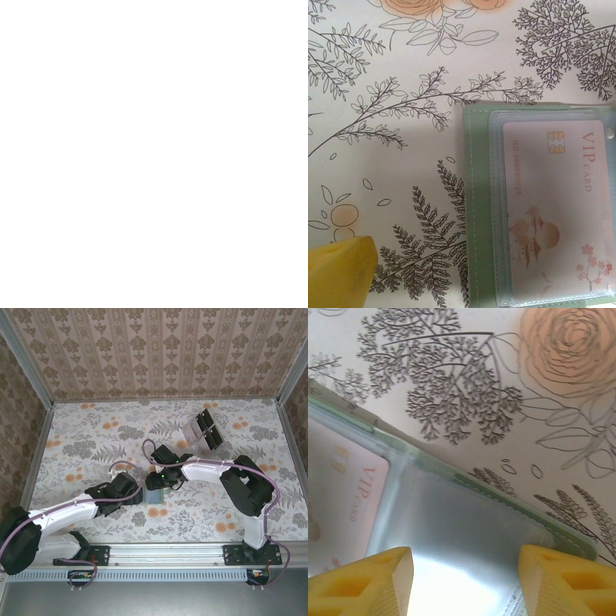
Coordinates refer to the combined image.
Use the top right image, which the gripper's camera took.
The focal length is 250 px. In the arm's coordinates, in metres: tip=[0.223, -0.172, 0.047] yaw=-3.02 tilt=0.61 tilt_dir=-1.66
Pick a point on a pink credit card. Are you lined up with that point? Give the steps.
Pink credit card: pixel (557, 199)
Spot straight below the gripper: (492, 234)
Offset right in the image ≈ 0.033 m
Offset up in the image ≈ 0.015 m
Image right, in the arm's axes = (cos(yaw), sin(yaw)) = (cos(-3.02), sin(-3.02)) = (-0.993, -0.121)
Image up, in the arm's axes = (-sin(yaw), cos(yaw)) = (0.121, -0.993)
Move = offset right × image right + offset up × image up = 0.033 × (-0.993, -0.121) + 0.015 × (0.121, -0.993) = (-0.031, -0.019) m
Target = tip + move = (0.223, -0.172) + (-0.031, -0.019) = (0.192, -0.191) m
Distance to move = √((-0.031)² + (-0.019)²) = 0.036 m
Lined up (within 0.02 m)? 0.036 ≥ 0.02, so no
